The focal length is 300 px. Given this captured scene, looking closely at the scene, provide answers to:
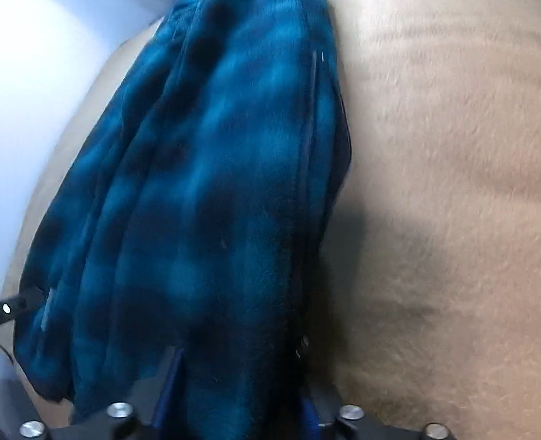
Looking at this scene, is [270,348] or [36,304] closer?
[270,348]

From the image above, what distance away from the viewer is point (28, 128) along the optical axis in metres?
0.450

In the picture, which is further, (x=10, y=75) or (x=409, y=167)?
(x=10, y=75)

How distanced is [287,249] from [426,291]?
6.2cm

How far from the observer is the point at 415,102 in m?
0.148

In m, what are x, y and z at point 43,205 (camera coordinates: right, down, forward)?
(-0.384, -0.044, 0.408)

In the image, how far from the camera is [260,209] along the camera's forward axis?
10.7 cm

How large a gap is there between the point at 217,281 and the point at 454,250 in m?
0.098

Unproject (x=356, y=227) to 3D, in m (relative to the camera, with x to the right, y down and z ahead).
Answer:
(0.040, 0.002, 0.135)

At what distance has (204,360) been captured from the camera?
0.326ft

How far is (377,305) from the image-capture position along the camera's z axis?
0.378 ft

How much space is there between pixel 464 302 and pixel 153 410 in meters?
0.118

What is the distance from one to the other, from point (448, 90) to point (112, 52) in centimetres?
76.2

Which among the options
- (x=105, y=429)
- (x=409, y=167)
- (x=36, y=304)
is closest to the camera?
(x=105, y=429)

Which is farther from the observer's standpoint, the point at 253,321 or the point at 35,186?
the point at 35,186

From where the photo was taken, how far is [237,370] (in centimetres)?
9.3

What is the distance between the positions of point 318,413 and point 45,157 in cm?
66.9

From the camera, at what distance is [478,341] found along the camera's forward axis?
3.50 inches

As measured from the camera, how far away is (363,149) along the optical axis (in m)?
0.151

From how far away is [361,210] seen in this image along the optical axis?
13.8 centimetres

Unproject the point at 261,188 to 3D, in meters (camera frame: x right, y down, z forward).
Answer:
(-0.003, -0.012, 0.110)

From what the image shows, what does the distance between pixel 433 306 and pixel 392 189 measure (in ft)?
0.186

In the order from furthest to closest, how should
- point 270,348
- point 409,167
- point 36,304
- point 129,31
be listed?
point 129,31
point 36,304
point 409,167
point 270,348
